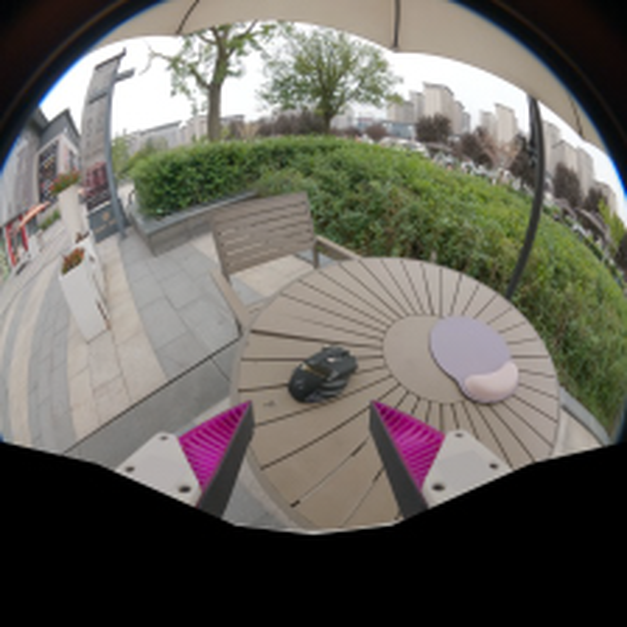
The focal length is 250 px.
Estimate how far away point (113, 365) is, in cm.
129.6
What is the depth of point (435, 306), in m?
0.587
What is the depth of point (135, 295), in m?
1.920
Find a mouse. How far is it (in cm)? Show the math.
Location: (326, 373)
Edge pixels: (305, 360), (339, 394)
Size in the image = √((339 − 305)² + (394 − 360)²) = 48 px
True size ≈ 8.0 cm
Distance from the camera = focal length × true size / size in the image = 250 × 8.0 / 48 = 41.7 cm
